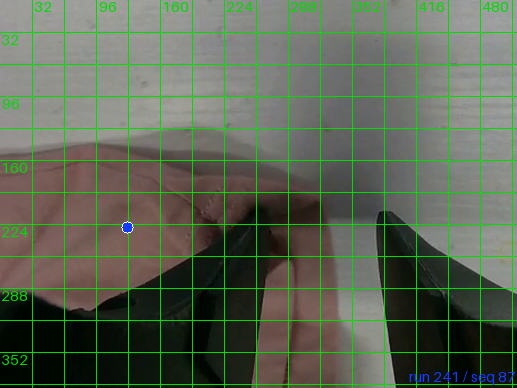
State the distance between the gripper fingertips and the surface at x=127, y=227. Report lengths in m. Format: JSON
{"result_m": 0.074}
